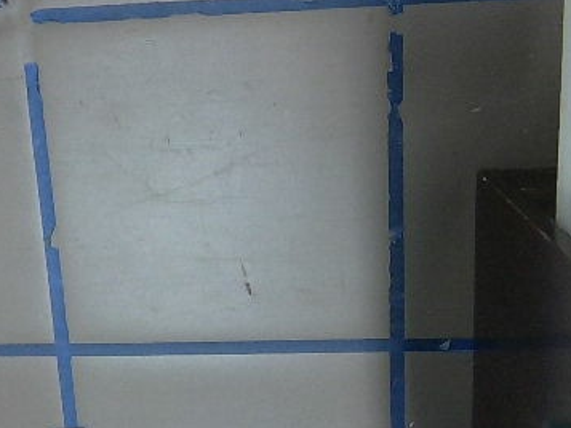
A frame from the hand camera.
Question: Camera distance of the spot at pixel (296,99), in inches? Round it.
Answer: 19in

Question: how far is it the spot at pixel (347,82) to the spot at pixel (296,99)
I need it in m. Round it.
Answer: 0.04m

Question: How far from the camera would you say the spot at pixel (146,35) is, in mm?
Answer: 478mm

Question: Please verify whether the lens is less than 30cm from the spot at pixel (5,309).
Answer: no

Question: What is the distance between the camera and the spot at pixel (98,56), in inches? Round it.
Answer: 19in

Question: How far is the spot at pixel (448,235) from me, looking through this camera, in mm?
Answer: 507mm

